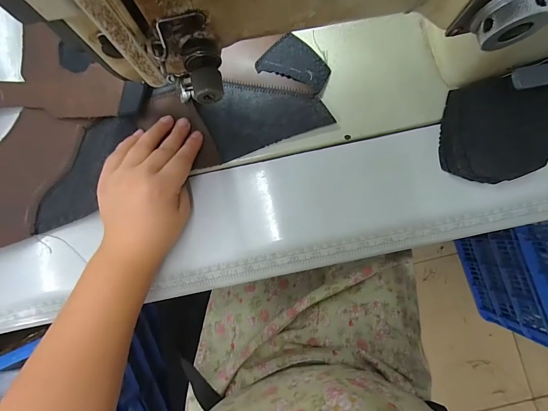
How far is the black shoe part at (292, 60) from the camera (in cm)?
31.9
